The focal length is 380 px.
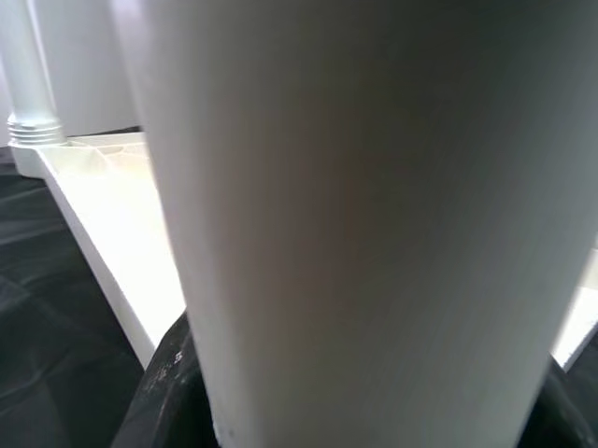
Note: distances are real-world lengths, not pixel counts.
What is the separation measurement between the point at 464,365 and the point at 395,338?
0.49 inches

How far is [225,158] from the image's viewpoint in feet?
0.165

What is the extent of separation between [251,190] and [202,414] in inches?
1.58

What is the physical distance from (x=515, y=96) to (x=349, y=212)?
0.024m

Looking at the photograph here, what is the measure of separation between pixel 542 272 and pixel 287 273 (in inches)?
1.47

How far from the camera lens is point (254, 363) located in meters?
0.060

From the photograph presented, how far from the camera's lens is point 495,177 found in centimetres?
4.7

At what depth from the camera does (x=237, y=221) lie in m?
0.053

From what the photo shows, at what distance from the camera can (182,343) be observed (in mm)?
67

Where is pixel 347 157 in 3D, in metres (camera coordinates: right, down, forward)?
(0.006, -0.007, 0.046)

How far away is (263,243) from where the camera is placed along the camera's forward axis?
0.053 m

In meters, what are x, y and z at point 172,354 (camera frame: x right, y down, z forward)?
(-0.022, 0.024, 0.066)

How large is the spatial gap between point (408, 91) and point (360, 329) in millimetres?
33

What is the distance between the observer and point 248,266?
0.180 ft

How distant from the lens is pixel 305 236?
0.051m

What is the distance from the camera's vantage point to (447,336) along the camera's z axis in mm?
55

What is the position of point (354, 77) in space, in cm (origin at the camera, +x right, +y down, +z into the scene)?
(0.6, -1.6, 4.3)

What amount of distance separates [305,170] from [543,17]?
3.1cm
